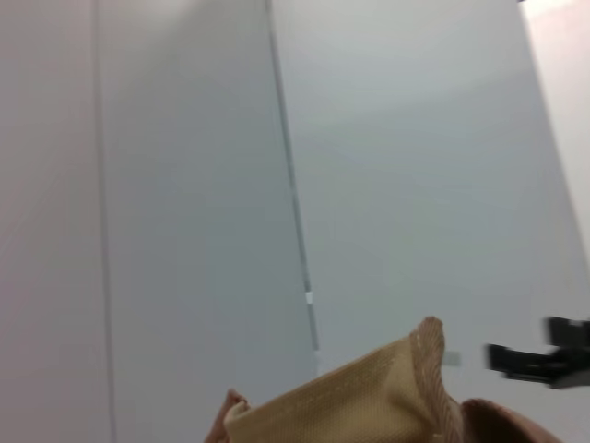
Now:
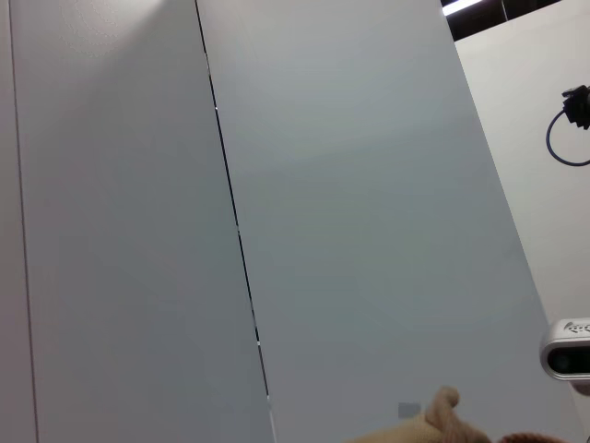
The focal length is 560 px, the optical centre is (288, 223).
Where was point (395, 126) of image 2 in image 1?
[448, 83]
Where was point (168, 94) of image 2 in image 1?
[227, 52]
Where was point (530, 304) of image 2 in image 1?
[576, 260]
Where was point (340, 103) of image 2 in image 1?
[394, 60]
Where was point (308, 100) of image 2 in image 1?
[362, 57]
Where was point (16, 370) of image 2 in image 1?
[93, 296]
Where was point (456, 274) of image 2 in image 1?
[503, 230]
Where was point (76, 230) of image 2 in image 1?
[144, 177]
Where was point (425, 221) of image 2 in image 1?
[474, 178]
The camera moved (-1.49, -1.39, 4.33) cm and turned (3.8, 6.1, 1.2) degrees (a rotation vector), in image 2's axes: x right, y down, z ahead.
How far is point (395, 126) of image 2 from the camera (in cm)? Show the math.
Match in image 1: (448, 83)
Lens distortion: small
Corrected for the turn = (448, 83) rotated by (-3.8, -6.1, -1.2) degrees = (381, 122)
Disparity in x = 381 - 395 = -14 px
Pixels from centre = 381 - 288 = 93 px
Depth = (focal length · move right - pixels from centre · move ahead) / disparity = (560 · (-1.49) - 93 · 4.33) / (-14) = (-834.4 - 402.69) / (-14) = -1237.09 / (-14) = 88.4 cm
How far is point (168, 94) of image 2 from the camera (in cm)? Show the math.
Match in image 1: (227, 52)
Lens distortion: small
Corrected for the turn = (227, 52) rotated by (-3.8, -6.1, -1.2) degrees = (164, 91)
Disparity in x = 164 - 168 = -4 px, too small to triangulate
Depth ≈ 86.3 cm
